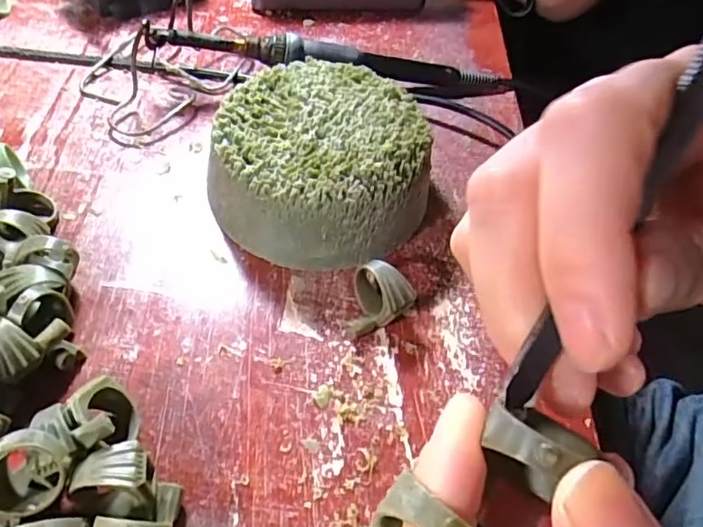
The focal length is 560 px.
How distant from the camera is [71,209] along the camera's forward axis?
10.19 inches

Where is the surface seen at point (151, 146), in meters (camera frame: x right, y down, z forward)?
(-0.109, -0.064, 0.292)

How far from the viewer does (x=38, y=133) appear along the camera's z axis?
0.29m

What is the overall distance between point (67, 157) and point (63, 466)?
17.6 centimetres

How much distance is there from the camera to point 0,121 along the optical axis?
29.0cm

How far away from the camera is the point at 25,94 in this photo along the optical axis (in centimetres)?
30.7

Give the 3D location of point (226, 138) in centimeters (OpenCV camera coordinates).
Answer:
(-5.8, -5.8, 24.8)

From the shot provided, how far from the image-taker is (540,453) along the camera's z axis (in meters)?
0.10

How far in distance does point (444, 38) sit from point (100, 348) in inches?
12.26

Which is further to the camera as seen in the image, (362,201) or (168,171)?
(168,171)

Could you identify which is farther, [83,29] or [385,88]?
[83,29]

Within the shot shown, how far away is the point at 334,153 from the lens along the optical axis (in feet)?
0.79

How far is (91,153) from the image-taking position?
0.28m

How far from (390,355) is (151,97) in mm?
210

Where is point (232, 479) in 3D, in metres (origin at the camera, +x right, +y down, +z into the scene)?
(-0.042, 0.075, 0.196)

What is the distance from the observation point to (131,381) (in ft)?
0.70

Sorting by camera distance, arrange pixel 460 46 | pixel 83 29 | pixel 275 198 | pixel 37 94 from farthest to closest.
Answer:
pixel 460 46, pixel 83 29, pixel 37 94, pixel 275 198

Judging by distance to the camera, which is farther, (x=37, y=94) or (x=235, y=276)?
(x=37, y=94)

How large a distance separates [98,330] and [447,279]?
0.15 m

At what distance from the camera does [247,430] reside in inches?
8.17

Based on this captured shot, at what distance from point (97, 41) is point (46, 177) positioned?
0.13 metres

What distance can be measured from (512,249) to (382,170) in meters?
0.13

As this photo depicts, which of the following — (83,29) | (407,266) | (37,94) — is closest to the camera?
(407,266)
